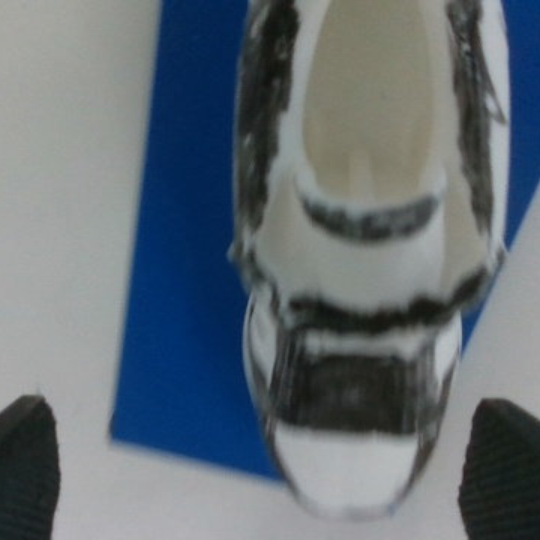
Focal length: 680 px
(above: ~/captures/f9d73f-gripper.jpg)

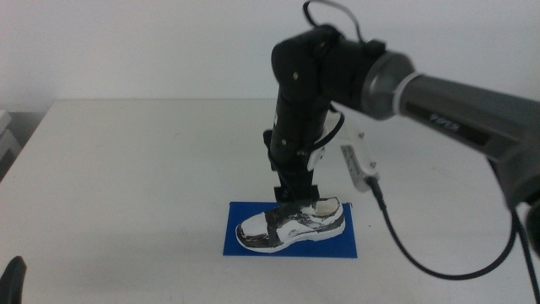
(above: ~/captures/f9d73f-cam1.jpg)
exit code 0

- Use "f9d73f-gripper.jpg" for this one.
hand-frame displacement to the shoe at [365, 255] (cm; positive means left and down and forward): [-2.5, -2.1, 4.1]
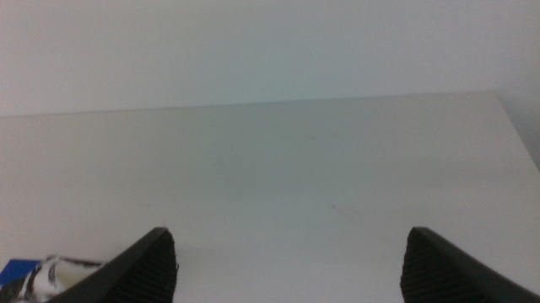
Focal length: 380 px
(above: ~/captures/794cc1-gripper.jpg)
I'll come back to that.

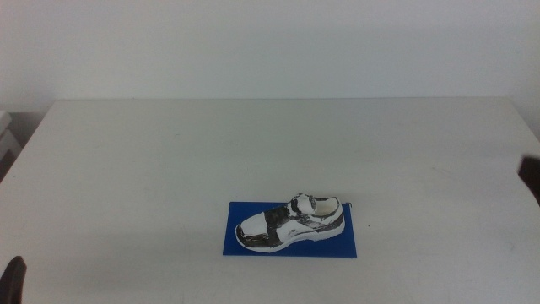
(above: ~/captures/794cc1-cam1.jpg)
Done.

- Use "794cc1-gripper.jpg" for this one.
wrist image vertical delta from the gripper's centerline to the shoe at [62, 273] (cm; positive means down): 17.5
